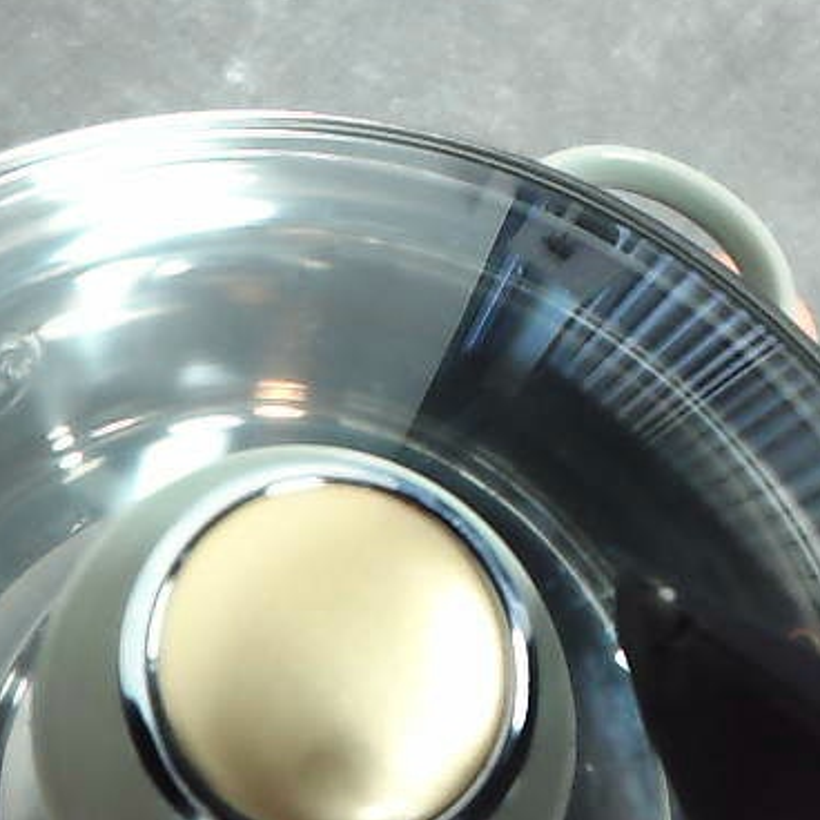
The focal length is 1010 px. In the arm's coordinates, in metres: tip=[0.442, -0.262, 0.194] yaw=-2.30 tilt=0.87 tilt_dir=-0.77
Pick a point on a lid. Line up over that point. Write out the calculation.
Lid: at (112, 308)
Spot straight below the gripper: (278, 602)
Gap right in the image ≈ -0.033 m
Gap up in the image ≈ 0.083 m
Image right, in the arm's axes = (cos(yaw), sin(yaw)) = (cos(-2.30), sin(-2.30)) = (-0.666, -0.746)
Image up, in the arm's axes = (-sin(yaw), cos(yaw)) = (0.746, -0.666)
Move = gap right × image right + gap up × image up = -0.033 × (-0.666, -0.746) + 0.083 × (0.746, -0.666) = (0.084, -0.031) m
New position = tip + move = (0.442, -0.262) + (0.084, -0.031) = (0.526, -0.293) m
Distance to move = √(0.084² + (-0.031)²) = 0.090 m
Lined up before the move (within 0.02 m)? 0.090 ≥ 0.02, so no
